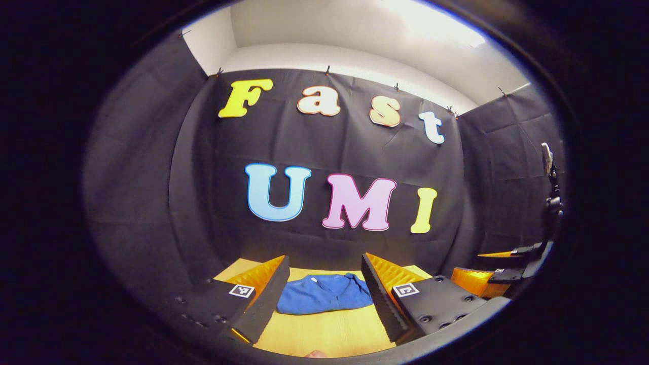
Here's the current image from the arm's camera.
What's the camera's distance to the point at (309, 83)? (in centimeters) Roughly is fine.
85 centimeters
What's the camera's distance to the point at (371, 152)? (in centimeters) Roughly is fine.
80 centimeters
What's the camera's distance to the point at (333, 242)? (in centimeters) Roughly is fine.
80 centimeters
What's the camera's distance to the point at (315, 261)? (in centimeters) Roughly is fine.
80 centimeters
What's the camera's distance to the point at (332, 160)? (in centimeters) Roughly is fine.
81 centimeters
